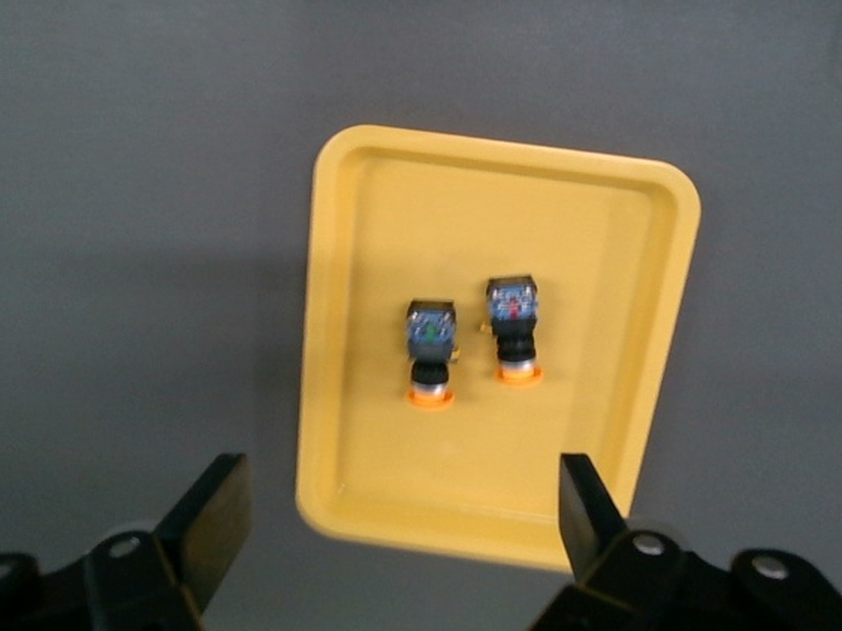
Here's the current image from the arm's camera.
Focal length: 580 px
> What is the distance between the camera and the yellow tray? No need to be exact. Write numbers in words.
Forty-three centimetres.
> What's the minimum gripper opening that fits around the yellow tray? No need to be exact. Write numbers in words.
Twenty-seven centimetres.
